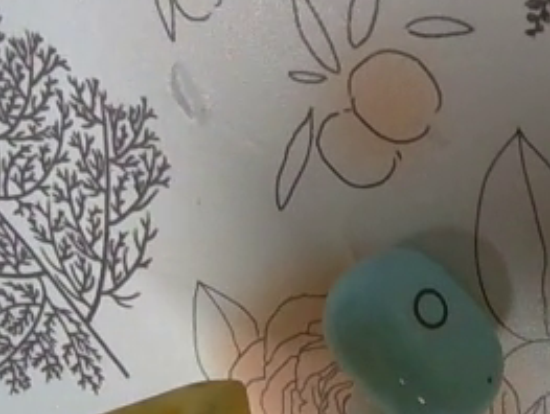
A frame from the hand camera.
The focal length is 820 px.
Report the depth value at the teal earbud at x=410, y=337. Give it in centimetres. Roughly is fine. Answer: 9
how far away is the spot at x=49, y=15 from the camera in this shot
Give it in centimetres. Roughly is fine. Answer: 10
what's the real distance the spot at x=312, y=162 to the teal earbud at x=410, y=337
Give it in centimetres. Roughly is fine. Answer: 2
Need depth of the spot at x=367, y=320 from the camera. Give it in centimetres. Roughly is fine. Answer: 9
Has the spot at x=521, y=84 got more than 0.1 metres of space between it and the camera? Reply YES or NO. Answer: NO
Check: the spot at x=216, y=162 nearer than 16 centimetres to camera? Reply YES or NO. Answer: YES
